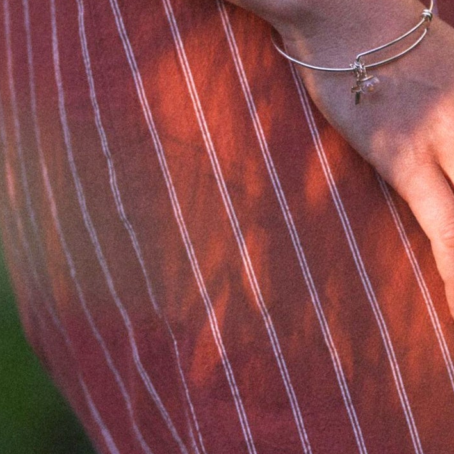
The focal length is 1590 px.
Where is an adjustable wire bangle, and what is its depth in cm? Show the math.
Pixel: (359, 64)
Opposite edges: (307, 68), (433, 16)
Size in pixels = sqrt((433 - 307)^2 + (68 - 16)^2) = 136 px
Actual size: about 5.8 cm
Depth = focal length * actual size / size in pixels = 1590 * 5.8 / 136 = 67.8 cm
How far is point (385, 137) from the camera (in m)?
0.681
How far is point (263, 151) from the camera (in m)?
0.696
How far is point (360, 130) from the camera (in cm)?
68.3
